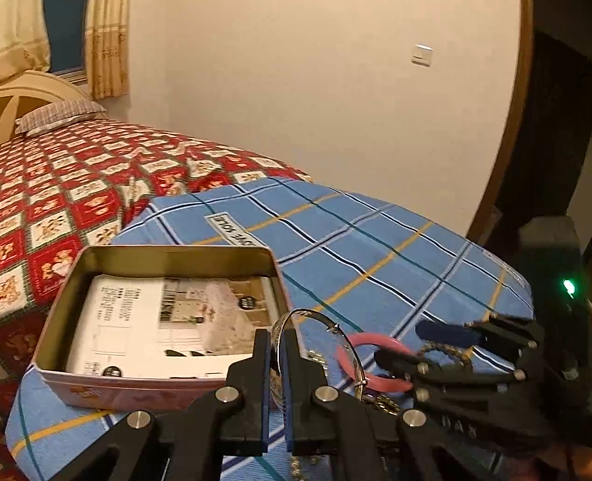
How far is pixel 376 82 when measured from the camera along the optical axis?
1.184 metres

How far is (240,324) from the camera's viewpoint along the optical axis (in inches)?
9.84

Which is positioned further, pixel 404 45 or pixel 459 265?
pixel 404 45

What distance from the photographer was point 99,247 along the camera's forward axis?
9.20 inches

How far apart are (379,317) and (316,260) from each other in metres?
0.108

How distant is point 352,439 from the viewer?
5.6cm

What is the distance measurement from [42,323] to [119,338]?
195mm

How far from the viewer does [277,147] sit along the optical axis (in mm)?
1672

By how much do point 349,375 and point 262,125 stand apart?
5.526 ft

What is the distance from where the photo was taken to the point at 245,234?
376mm

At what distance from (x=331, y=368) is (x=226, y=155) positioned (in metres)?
0.582

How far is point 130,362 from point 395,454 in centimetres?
21.2

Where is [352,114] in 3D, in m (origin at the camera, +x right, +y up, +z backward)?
(0.293, 0.636, -1.321)

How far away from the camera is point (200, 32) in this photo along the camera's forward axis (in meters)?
1.609

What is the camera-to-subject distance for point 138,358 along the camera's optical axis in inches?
7.63

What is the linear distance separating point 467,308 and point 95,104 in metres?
2.151

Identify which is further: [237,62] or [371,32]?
[237,62]

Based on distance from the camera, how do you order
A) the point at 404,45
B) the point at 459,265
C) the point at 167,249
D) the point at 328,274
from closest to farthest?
the point at 167,249, the point at 328,274, the point at 459,265, the point at 404,45

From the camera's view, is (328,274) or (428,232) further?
(428,232)

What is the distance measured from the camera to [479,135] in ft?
3.277

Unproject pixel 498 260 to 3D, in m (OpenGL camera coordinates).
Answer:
(0.354, -0.026, -0.407)

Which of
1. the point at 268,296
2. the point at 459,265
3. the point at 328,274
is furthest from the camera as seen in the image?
the point at 459,265

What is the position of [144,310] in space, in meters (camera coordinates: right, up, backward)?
(-0.143, -0.064, -0.238)
